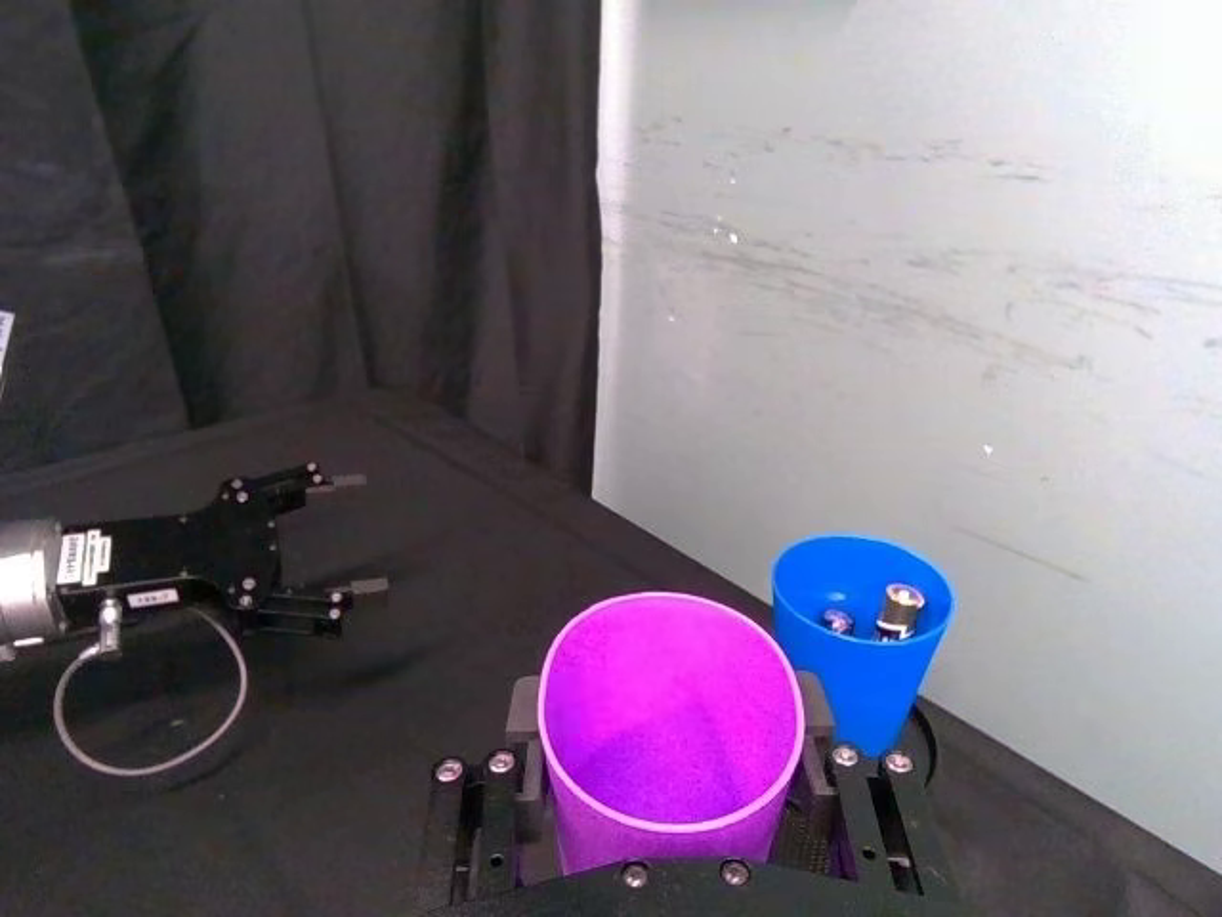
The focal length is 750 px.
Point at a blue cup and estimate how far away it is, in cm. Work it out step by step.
Location: (863, 652)
Edges: (771, 600), (926, 670)
Span in pixels = √((926 - 771)² + (670 - 600)²) = 170 px
Real span ≈ 5.6 cm
Depth = focal length · real span / span in pixels = 750 · 5.6 / 170 = 24.7 cm
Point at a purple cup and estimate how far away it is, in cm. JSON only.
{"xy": [671, 736], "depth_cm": 17.2}
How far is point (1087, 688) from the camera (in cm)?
68.5
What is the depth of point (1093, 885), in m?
0.358
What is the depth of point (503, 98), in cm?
82.6
